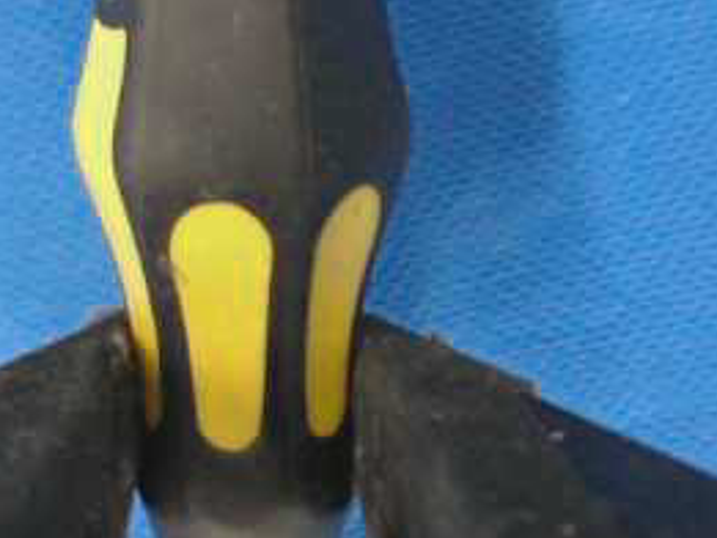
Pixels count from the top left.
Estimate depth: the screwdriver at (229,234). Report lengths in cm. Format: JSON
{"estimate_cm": 13.0}

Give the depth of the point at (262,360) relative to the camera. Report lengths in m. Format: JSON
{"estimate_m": 0.134}

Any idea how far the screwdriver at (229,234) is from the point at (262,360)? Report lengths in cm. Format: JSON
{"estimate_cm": 1.0}

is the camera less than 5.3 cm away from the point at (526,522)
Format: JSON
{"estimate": false}

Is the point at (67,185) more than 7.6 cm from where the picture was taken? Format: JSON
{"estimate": true}

